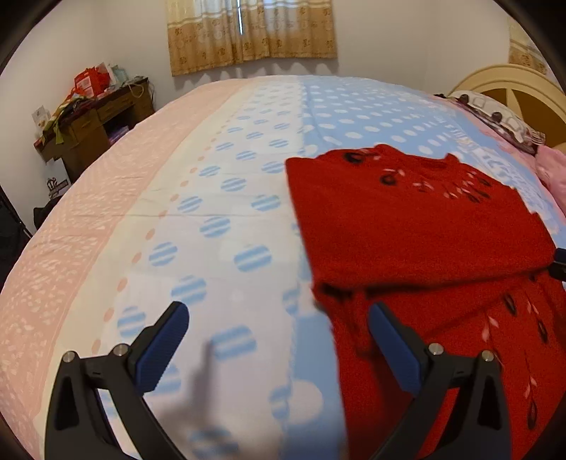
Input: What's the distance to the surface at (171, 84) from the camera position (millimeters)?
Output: I'd estimate 1552 mm.
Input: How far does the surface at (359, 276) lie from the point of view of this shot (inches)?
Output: I'd say 5.0 in.
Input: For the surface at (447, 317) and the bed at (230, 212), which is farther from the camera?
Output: The bed at (230, 212) is more distant.
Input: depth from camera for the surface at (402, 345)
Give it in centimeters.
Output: Maybe 6.8 cm.
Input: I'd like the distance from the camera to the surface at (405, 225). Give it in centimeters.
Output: It's 16.1 cm away.
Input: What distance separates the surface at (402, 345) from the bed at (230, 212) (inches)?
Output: My estimate is 7.5 in.
